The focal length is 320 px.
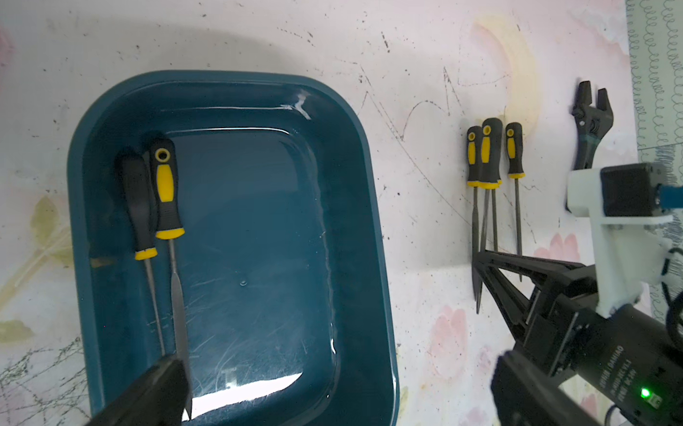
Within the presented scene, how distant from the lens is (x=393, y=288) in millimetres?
312

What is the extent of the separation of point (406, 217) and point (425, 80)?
0.452 ft

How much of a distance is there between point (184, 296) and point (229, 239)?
4.5 cm

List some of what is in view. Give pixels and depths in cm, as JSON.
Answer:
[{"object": "small green indicator light", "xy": [645, 393], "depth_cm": 19.9}]

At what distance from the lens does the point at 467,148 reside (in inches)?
14.26

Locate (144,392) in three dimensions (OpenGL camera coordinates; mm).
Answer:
(-47, -40, -81)

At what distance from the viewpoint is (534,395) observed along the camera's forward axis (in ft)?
0.269

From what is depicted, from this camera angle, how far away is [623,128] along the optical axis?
537 mm

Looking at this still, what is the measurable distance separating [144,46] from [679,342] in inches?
14.93

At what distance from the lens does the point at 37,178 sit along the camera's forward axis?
192mm

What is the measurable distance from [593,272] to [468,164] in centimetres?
15.4

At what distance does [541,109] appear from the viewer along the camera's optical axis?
16.96 inches

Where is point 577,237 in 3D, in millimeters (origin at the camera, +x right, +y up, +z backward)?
(330, -31, -460)

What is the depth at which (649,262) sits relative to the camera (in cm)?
22.1

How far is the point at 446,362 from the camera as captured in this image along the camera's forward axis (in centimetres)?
34.1

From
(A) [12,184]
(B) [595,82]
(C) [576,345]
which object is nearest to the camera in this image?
(A) [12,184]

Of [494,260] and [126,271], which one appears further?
[494,260]

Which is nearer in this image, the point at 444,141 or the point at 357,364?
the point at 357,364
